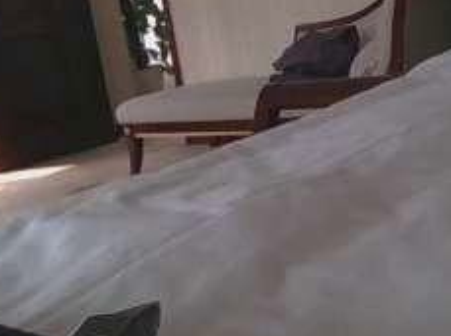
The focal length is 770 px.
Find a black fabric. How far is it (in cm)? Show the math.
Position in the image: (323, 52)
Endpoints: (273, 63), (357, 49)
Span in pixels = sqrt((357 - 273)**2 + (63 - 49)**2) = 85 px
Real span ~ 39.9 cm
Depth = focal length * real span / span in pixels = 770 * 39.9 / 85 = 361.4 cm
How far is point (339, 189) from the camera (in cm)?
59.0
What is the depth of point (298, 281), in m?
0.437
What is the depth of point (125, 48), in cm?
545.3
